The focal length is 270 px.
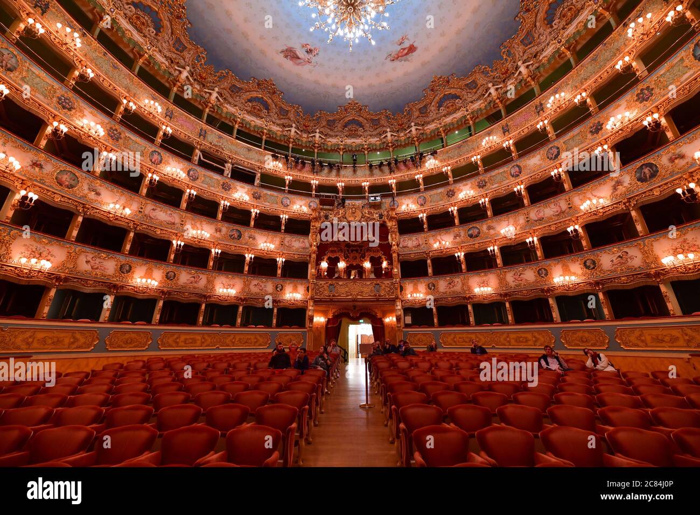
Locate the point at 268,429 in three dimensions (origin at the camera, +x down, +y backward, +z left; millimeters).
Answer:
(1909, -3023, 905)

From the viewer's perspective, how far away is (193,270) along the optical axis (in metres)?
15.2

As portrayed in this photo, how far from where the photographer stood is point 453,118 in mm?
21562

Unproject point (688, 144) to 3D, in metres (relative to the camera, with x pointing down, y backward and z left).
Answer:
(-3.99, -9.64, -11.99)

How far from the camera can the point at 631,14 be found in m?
12.6

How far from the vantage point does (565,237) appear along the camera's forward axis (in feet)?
51.4

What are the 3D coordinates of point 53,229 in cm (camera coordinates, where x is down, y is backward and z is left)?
(-134, -1296, 1410)

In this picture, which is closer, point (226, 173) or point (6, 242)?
point (6, 242)

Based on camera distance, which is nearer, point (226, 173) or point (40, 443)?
point (40, 443)

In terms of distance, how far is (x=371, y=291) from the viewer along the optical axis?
17781mm

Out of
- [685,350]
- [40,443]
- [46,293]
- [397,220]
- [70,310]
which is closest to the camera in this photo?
[40,443]

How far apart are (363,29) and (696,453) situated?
24233mm

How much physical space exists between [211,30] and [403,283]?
2036 centimetres

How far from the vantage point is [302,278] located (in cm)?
1962

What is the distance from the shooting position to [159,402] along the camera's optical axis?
445 centimetres

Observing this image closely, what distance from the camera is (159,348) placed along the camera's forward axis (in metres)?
12.8

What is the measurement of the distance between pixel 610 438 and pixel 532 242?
1454 cm

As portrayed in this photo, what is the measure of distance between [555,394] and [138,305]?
17.6 meters

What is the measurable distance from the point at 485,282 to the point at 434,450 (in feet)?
48.8

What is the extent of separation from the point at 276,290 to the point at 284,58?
16767 mm

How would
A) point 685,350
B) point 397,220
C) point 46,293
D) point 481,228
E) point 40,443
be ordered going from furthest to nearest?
point 397,220, point 481,228, point 46,293, point 685,350, point 40,443

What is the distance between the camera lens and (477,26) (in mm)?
17562

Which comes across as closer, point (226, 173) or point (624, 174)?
point (624, 174)
